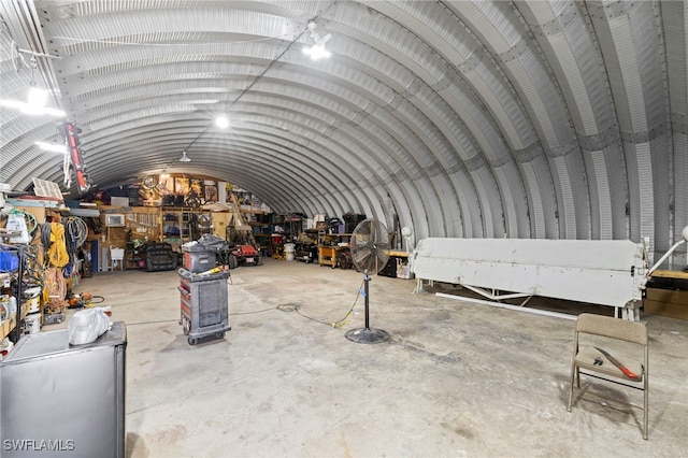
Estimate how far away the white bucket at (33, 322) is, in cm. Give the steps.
Opposite edges: (33, 313), (33, 334)
Real size ≈ 28.4 cm
Size in pixels = 334 - 313 = 21 px
Focal length ≈ 310 px
Depth = focal length × real size / size in pixels = 310 × 28.4 / 21 = 419.2 cm
